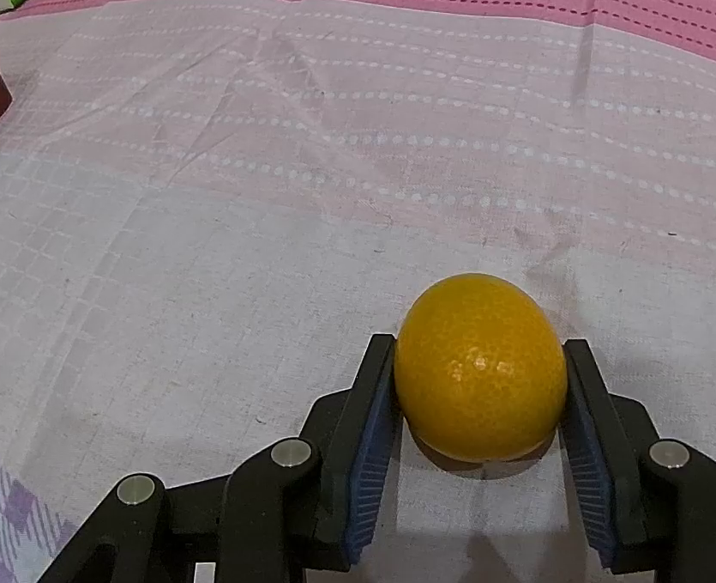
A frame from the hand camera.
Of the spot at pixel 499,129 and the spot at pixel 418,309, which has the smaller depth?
the spot at pixel 418,309
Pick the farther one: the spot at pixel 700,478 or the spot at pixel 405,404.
the spot at pixel 405,404
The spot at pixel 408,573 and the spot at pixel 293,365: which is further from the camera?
the spot at pixel 293,365
